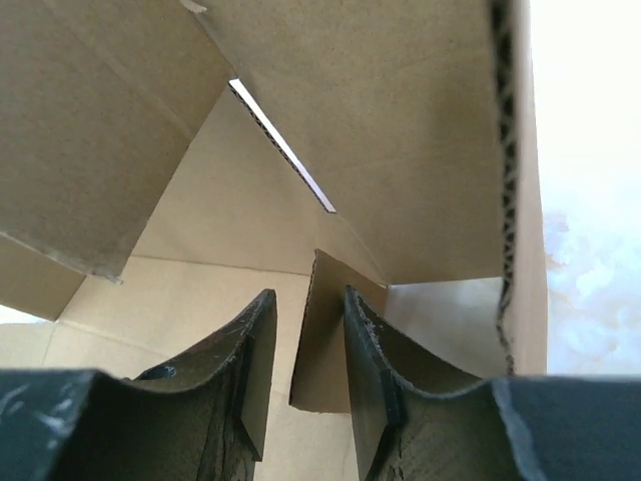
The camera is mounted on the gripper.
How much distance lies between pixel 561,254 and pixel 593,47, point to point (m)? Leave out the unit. 0.101
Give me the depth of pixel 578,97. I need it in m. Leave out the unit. 0.173
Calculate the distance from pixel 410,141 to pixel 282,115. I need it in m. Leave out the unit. 0.034
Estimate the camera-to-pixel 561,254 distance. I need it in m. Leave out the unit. 0.154
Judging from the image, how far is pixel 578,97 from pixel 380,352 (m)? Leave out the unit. 0.160
